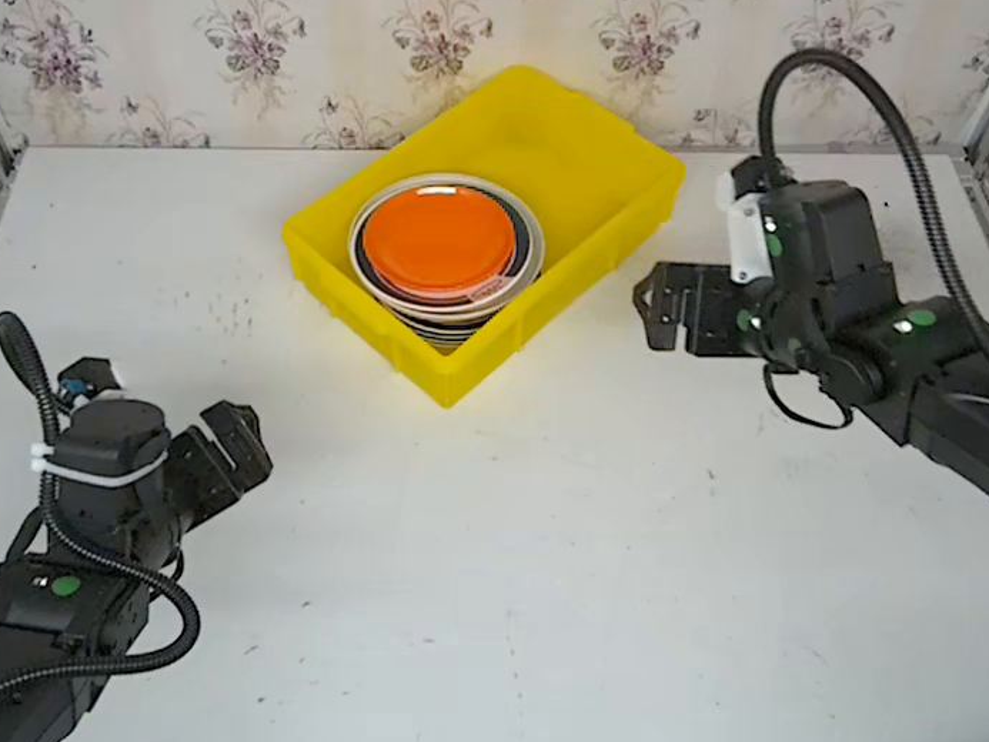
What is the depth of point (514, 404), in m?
1.021
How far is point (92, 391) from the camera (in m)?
0.736
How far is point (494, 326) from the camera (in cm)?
96.9
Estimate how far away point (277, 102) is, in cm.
123.8
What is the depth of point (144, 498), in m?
0.646
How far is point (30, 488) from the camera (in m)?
0.623
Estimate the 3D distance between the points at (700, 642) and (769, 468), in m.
0.187
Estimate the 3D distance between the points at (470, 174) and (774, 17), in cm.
38.9
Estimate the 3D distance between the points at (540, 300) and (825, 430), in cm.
34.2
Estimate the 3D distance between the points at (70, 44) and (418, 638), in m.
0.760
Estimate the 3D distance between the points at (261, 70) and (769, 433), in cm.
68.6
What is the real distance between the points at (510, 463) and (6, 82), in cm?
73.1
